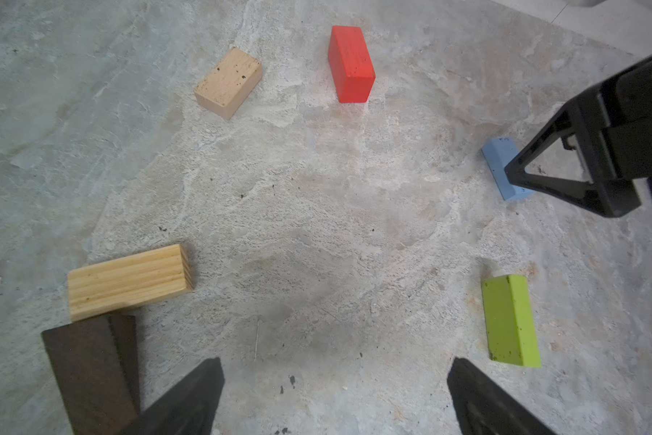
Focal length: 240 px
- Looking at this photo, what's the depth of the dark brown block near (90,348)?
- The dark brown block near (90,348) sits about 130 millimetres away.
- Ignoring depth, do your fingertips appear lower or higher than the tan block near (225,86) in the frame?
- In the frame, the fingertips appear lower than the tan block near (225,86).
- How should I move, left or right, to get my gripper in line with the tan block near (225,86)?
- Should be left.
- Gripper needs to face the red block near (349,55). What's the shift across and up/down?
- 15 millimetres to the right and 123 millimetres up, then it's aligned.
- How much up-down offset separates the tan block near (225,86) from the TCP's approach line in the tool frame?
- 98 millimetres up relative to the gripper axis.
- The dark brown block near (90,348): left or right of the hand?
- The answer is left.
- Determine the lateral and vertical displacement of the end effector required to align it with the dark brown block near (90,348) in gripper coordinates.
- Aligning the claw with the dark brown block near (90,348) in gripper coordinates takes 131 millimetres to the left and 23 millimetres down.
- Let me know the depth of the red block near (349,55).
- Looks like 226 millimetres.
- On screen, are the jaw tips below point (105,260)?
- Yes.
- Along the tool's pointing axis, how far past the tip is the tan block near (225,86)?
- About 175 millimetres.
